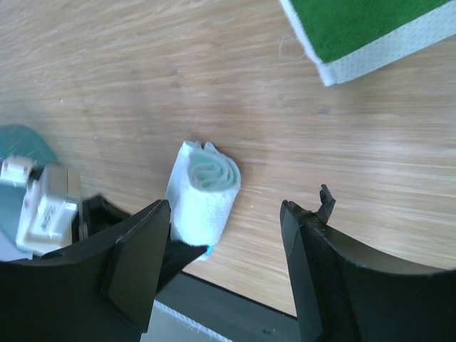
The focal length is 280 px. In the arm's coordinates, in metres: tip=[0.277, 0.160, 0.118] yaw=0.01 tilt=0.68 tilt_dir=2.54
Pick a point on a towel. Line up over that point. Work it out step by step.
Towel: at (204, 179)
Spot straight below the gripper: (297, 141)
Gap right in the picture ≈ -0.072 m
Gap up in the picture ≈ -0.045 m
Picture right, in the arm's axes = (cos(yaw), sin(yaw)) = (cos(0.01), sin(0.01)) = (1.000, 0.010)
Picture up, in the arm's axes = (-sin(yaw), cos(yaw)) = (-0.010, 1.000)
Move = gap right × picture right + gap up × picture up = -0.072 × (1.000, 0.010) + (-0.045) × (-0.010, 1.000) = (-0.072, -0.046) m
New position = tip + move = (0.277, 0.160) + (-0.072, -0.046) = (0.205, 0.114) m
Length of the move = √((-0.072)² + (-0.046)²) = 0.085 m
Lined up before the move (within 0.02 m)? 0.085 ≥ 0.02, so no
